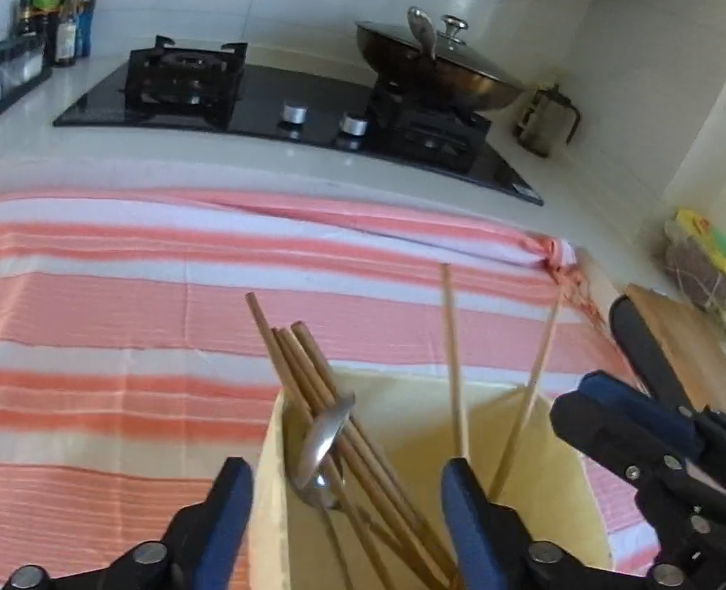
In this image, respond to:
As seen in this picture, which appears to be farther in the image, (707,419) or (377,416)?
(377,416)

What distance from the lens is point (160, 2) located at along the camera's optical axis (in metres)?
0.722

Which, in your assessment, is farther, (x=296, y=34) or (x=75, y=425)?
(x=296, y=34)

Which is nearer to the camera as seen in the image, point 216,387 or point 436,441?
point 436,441

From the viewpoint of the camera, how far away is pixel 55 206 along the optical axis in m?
0.377

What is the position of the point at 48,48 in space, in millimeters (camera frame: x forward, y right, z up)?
(591, -599, 519)

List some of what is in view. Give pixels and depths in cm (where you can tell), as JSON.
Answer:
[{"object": "lidded wok", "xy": [440, 63], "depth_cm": 58.1}, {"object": "metal spoon", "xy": [323, 444], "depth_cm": 16.3}, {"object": "wooden board", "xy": [694, 356], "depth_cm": 46.7}, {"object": "cream utensil holder", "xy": [553, 497], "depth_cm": 20.0}, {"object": "striped cloth", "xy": [65, 384], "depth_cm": 26.0}, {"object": "gas hob", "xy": [277, 102]}]

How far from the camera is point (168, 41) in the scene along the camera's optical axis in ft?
2.098

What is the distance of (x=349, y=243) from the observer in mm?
482

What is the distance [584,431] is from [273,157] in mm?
461

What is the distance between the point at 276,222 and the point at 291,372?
12.05 inches

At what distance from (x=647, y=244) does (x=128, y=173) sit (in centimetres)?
90.6

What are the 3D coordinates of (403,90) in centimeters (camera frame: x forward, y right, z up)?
(68.3, 7.0, 34.8)

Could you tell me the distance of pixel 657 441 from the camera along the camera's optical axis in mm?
117

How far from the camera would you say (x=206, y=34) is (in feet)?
2.650

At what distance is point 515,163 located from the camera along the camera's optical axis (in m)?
0.840

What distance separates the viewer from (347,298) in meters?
0.424

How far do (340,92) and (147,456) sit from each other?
30.10 inches
